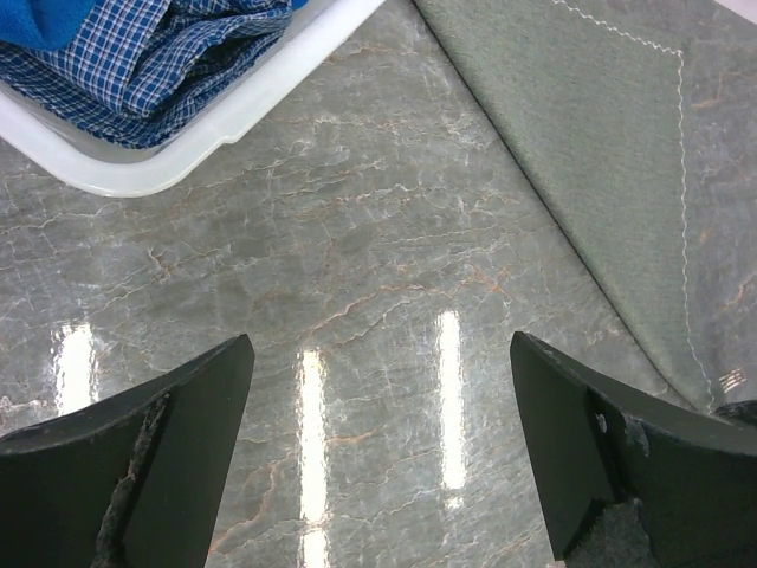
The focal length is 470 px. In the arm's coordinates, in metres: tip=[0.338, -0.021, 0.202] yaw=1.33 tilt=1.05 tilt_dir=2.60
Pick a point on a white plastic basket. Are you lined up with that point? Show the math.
White plastic basket: pixel (90, 165)
Spot straight below the gripper: (256, 336)
Offset right in the image ≈ -0.091 m
Offset up in the image ≈ 0.073 m
Image right, in the arm's axes = (cos(yaw), sin(yaw)) = (cos(1.33), sin(1.33)) = (0.238, 0.971)
Image up, in the arm's axes = (-sin(yaw), cos(yaw)) = (-0.971, 0.238)
Move = offset right × image right + offset up × image up = -0.091 × (0.238, 0.971) + 0.073 × (-0.971, 0.238) = (-0.093, -0.071) m
Goal = tip + move = (0.338, -0.021) + (-0.093, -0.071) = (0.245, -0.092) m
Length of the move = √((-0.093)² + (-0.071)²) = 0.117 m
Lined up (within 0.02 m)? 0.117 ≥ 0.02, so no
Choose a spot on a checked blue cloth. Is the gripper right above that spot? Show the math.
Checked blue cloth: pixel (143, 65)
Spot straight below the gripper: (256, 336)
Offset right in the image ≈ -0.075 m
Offset up in the image ≈ 0.136 m
Image right, in the arm's axes = (cos(yaw), sin(yaw)) = (cos(1.33), sin(1.33)) = (0.238, 0.971)
Image up, in the arm's axes = (-sin(yaw), cos(yaw)) = (-0.971, 0.238)
Move = offset right × image right + offset up × image up = -0.075 × (0.238, 0.971) + 0.136 × (-0.971, 0.238) = (-0.150, -0.040) m
Goal = tip + move = (0.338, -0.021) + (-0.150, -0.040) = (0.188, -0.061) m
Length of the move = √((-0.150)² + (-0.040)²) = 0.155 m
Lined up (within 0.02 m)? 0.155 ≥ 0.02, so no
